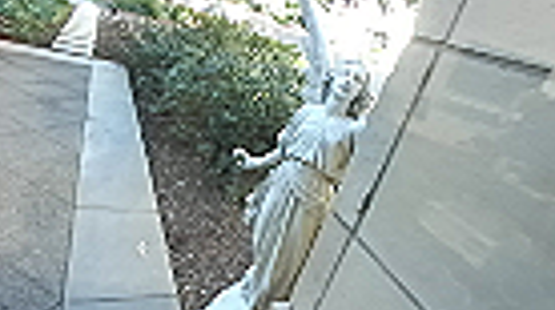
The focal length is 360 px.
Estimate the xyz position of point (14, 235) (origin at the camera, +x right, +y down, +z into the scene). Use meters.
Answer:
(-1.206, 0.370, 1.634)

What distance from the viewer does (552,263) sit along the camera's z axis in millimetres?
447

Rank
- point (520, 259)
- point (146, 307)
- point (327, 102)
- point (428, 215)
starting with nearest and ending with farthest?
point (520, 259) → point (428, 215) → point (327, 102) → point (146, 307)

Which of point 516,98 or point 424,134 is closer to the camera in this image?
point 516,98

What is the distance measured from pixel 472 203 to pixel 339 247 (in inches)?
12.26

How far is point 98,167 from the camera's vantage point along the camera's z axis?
7.377 feet

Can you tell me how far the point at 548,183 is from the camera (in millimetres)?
463

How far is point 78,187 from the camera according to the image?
204.5 centimetres

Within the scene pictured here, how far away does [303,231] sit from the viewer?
122.1 cm

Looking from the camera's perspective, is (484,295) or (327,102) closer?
(484,295)

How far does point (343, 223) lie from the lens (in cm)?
78.2

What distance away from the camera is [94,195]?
202.5 centimetres

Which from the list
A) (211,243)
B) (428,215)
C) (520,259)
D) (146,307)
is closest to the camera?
(520,259)

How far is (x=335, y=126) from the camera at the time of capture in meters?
1.126

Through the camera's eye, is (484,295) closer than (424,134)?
Yes

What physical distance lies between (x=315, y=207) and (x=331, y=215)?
34.8 cm

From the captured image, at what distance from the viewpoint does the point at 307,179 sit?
3.797 feet

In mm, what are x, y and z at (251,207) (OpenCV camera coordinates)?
(-103, 207, 1430)

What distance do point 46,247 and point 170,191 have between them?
29.61 inches

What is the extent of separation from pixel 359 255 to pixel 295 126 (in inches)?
22.30

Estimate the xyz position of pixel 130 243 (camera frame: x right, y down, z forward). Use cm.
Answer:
(-73.7, 44.6, 180.9)

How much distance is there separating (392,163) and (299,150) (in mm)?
489
